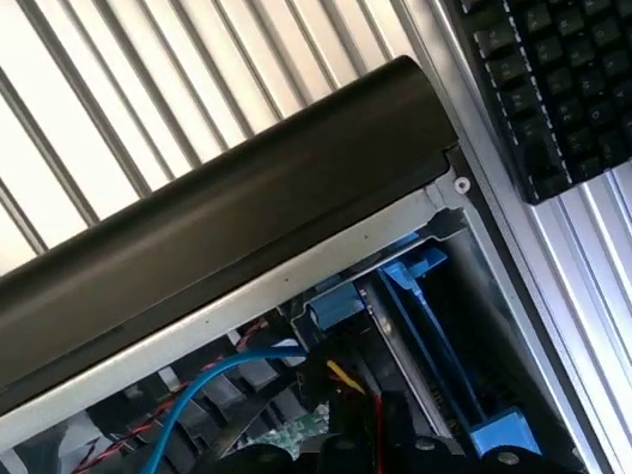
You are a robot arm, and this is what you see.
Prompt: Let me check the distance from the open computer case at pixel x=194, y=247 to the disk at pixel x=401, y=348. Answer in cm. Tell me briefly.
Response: Just about 8.6 centimetres.

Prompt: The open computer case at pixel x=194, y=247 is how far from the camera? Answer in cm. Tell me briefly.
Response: Around 14.5 centimetres.

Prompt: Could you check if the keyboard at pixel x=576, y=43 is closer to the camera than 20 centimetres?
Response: no

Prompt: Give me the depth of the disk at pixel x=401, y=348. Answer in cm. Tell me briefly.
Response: 17.8 centimetres.

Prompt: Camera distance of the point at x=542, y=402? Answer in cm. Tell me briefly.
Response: I'd say 18.6 centimetres.

